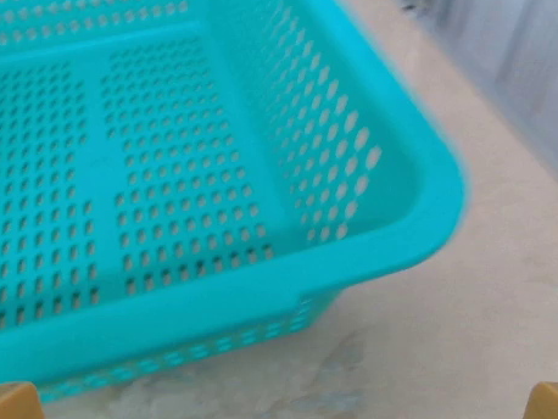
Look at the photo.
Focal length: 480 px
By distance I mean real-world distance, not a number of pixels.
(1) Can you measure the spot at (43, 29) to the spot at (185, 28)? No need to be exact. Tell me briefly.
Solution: About 4 in, straight-line.
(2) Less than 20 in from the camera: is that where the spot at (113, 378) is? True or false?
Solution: true
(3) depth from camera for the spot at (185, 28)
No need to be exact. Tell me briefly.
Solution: Estimated at 15 in.
